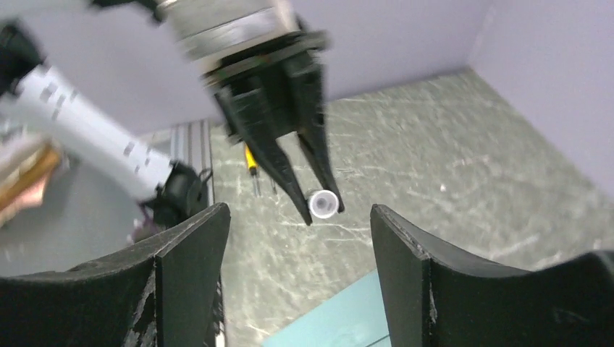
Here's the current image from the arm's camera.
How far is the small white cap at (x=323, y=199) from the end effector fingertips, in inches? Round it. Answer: 3in
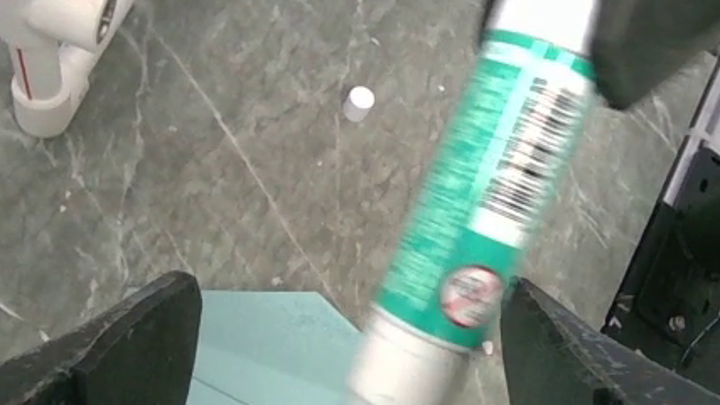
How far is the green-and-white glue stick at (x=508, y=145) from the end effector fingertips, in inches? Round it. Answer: 2in
